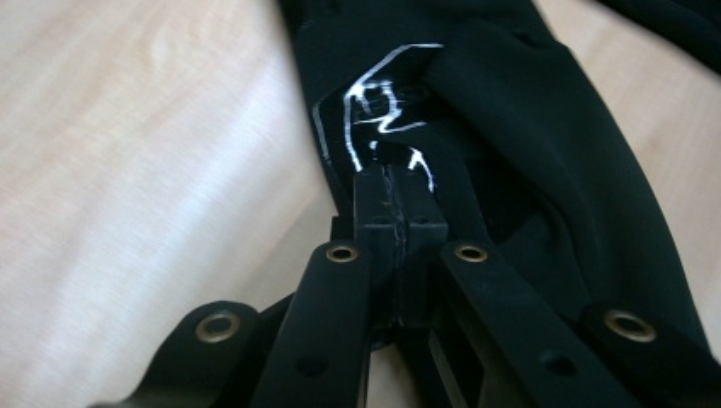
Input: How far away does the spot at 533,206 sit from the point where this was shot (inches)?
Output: 4.3
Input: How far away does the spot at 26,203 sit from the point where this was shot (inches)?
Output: 4.1
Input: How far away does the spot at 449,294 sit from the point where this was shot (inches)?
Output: 2.8
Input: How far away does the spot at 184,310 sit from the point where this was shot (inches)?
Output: 4.0
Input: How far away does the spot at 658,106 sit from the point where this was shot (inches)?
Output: 5.7
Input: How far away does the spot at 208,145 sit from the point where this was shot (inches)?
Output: 4.6
